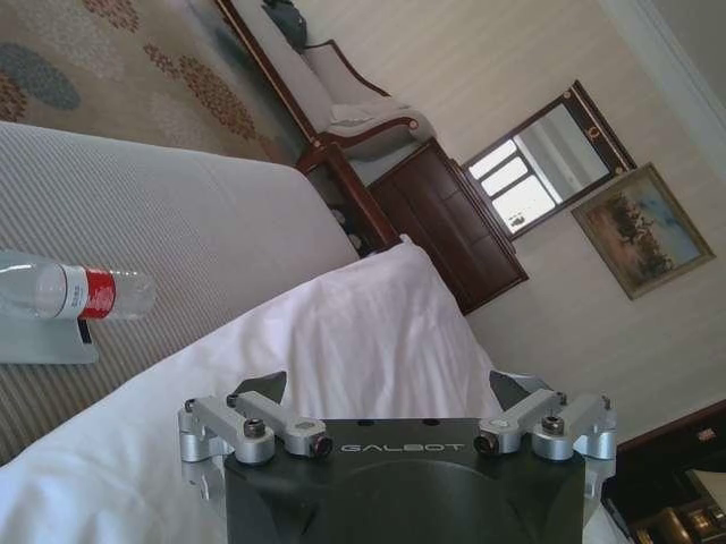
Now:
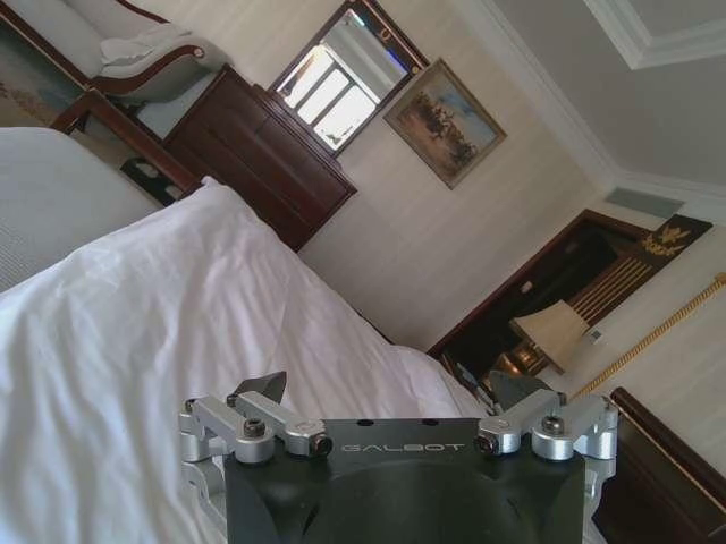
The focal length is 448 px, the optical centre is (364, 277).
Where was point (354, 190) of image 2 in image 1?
[525, 277]
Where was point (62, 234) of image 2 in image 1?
[294, 260]
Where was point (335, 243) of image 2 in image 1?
[488, 324]
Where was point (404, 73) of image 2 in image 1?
[605, 172]
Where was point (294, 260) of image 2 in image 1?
[470, 334]
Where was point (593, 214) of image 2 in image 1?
out of view
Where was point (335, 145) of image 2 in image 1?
[512, 229]
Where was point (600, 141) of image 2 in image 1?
out of view
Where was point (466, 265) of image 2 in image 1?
[631, 387]
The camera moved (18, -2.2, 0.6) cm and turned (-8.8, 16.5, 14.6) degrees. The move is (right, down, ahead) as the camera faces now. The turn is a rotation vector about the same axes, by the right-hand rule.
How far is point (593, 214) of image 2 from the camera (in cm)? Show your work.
In image 1: out of view, so can't triangulate
Depth ~ 364.1 cm
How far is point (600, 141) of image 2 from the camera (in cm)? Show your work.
In image 1: out of view, so can't triangulate
Depth ~ 355.6 cm
